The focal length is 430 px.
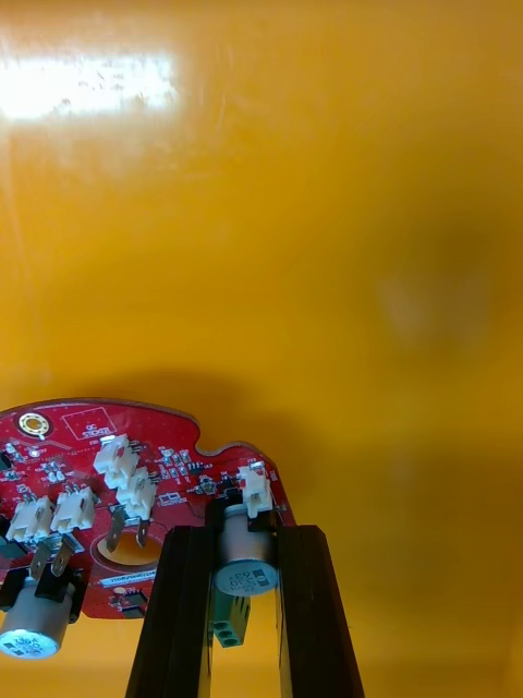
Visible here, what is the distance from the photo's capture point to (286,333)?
111 mm

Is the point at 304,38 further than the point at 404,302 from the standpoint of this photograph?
No

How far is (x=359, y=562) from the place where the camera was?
0.143 metres

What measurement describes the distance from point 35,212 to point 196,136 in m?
0.042

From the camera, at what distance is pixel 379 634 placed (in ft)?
0.517

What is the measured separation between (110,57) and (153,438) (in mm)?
82

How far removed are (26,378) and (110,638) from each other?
113mm

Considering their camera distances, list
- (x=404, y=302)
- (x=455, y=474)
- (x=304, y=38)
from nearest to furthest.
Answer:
(x=304, y=38), (x=404, y=302), (x=455, y=474)

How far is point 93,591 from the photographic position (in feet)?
0.395

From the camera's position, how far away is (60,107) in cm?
9.3

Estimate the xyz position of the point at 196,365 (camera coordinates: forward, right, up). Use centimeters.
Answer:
(11.6, -1.5, -0.7)

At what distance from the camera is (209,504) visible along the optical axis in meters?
0.105

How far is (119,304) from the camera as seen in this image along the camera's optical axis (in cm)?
11.0

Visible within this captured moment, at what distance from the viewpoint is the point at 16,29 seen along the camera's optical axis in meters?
0.087

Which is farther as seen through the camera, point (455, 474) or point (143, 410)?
point (455, 474)

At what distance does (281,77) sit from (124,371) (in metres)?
0.081

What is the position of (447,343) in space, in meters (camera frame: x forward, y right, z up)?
(0.112, 0.051, -0.001)
